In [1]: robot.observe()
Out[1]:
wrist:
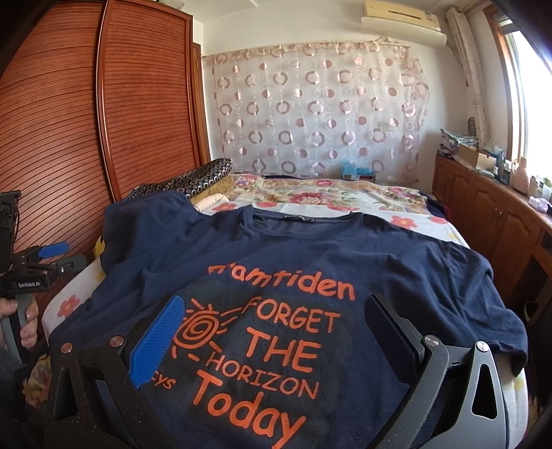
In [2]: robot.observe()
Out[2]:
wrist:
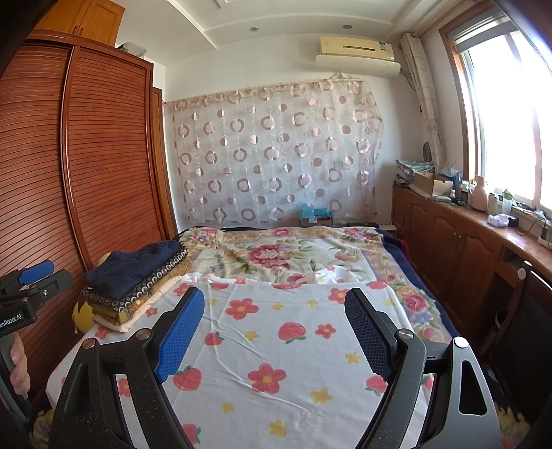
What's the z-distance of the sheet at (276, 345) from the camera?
326 millimetres

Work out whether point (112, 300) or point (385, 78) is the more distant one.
Point (385, 78)

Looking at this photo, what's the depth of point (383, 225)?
2055 millimetres

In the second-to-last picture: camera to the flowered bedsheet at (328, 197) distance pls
1172 millimetres

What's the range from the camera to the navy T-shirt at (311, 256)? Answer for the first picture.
274 millimetres

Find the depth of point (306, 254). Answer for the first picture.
278 millimetres

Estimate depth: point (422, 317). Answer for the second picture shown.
612 millimetres

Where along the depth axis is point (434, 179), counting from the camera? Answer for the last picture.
1357 millimetres

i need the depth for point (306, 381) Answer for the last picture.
253 millimetres

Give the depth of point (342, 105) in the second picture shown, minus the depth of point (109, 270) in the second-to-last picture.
1476 millimetres

